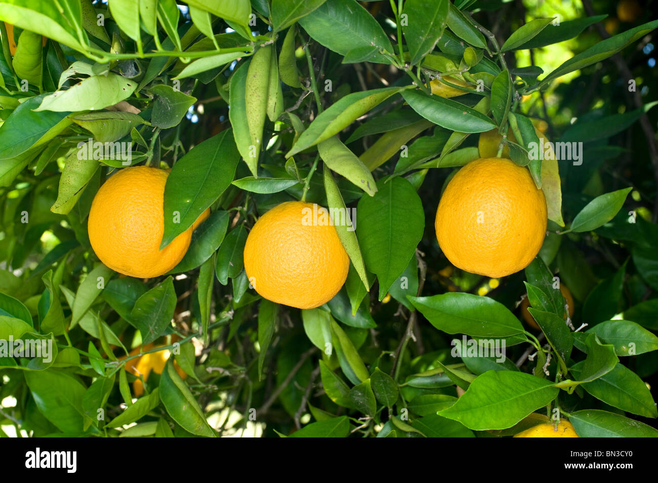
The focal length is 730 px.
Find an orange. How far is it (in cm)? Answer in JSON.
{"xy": [491, 218], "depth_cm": 45.8}
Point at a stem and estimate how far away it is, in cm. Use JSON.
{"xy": [313, 79], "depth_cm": 46.5}
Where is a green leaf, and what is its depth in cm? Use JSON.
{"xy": [388, 229], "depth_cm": 46.3}
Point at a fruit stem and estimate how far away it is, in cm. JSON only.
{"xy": [309, 178], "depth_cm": 46.2}
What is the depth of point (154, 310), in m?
0.544
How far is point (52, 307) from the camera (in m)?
0.529
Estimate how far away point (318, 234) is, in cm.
47.0
